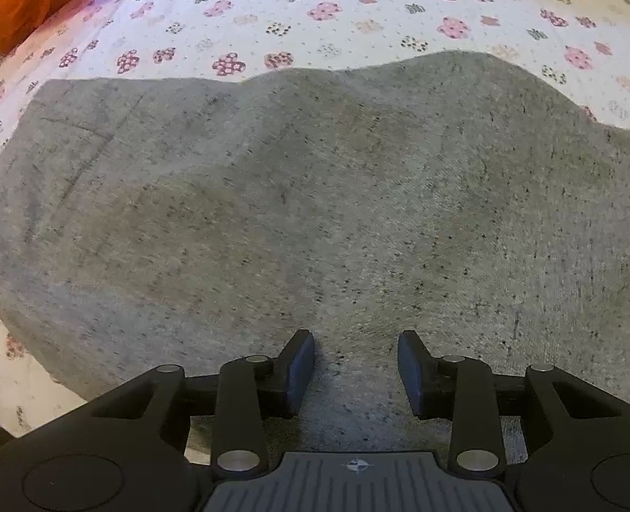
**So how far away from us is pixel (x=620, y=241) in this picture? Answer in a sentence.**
From the viewpoint of this photo, pixel (x=620, y=241) is 15.3 centimeters away.

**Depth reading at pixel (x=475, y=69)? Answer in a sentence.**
From the lens, pixel (x=475, y=69) is about 19.9 centimeters away.

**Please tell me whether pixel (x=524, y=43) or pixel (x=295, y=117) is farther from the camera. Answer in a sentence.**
Out of pixel (x=524, y=43) and pixel (x=295, y=117), the one further from the camera is pixel (x=524, y=43).

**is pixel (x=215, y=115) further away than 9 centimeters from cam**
Yes.

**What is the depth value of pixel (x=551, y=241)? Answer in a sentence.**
The depth of pixel (x=551, y=241) is 16.0 centimeters.

